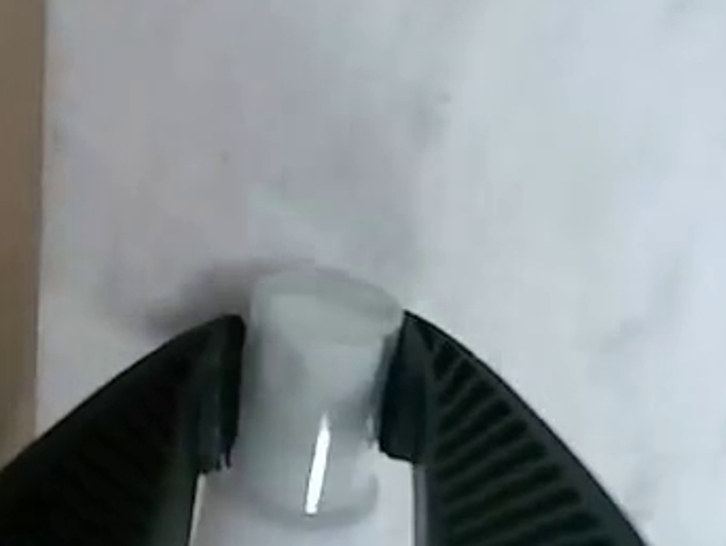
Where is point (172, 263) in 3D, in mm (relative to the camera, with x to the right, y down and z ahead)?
(-26, -1, 129)

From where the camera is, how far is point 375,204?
0.126 meters

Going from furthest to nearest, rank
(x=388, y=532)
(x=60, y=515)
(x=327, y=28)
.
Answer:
(x=388, y=532), (x=327, y=28), (x=60, y=515)

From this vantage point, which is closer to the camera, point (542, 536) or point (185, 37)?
point (542, 536)

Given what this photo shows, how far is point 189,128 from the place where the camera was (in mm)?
121

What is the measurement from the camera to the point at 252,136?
0.400 ft

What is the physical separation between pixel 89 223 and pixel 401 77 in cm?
4.6

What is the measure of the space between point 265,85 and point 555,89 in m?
0.036

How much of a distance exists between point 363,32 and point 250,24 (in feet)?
0.045

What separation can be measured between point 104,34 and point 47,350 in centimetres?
4.6

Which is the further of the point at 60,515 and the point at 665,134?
the point at 665,134

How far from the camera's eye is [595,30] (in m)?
0.117

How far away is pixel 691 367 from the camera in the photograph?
5.37 inches

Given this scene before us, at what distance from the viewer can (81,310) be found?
13.2cm

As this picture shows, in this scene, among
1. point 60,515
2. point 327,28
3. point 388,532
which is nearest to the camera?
point 60,515

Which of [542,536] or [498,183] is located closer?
[542,536]

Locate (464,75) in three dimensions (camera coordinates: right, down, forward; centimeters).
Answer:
(1.3, -2.5, 11.9)

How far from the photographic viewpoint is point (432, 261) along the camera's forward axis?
0.424 ft

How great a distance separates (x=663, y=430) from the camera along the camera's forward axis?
141 millimetres

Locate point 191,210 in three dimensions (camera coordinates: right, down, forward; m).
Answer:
(-0.023, -0.008, 0.126)

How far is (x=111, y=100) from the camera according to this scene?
0.120 metres

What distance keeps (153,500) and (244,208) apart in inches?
1.67

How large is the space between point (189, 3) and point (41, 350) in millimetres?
54
